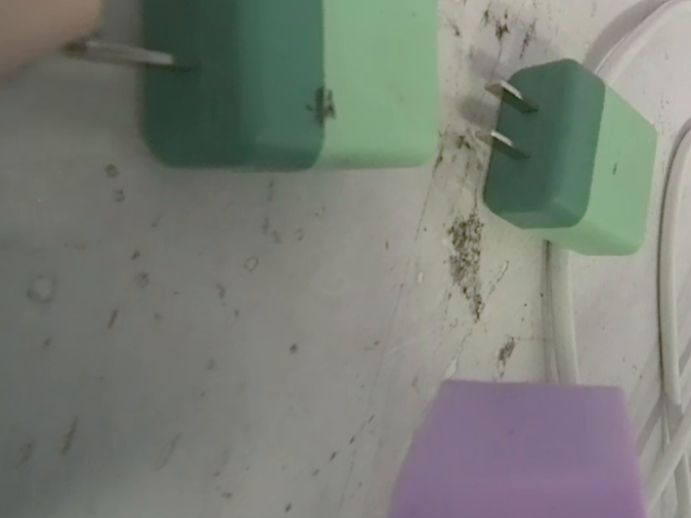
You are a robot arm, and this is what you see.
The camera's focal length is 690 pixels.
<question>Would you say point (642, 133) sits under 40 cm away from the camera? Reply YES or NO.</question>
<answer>YES</answer>
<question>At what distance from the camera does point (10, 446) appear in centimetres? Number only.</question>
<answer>11.3</answer>
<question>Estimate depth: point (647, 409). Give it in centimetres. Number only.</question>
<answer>27.7</answer>
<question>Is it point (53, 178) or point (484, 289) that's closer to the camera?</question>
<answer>point (53, 178)</answer>
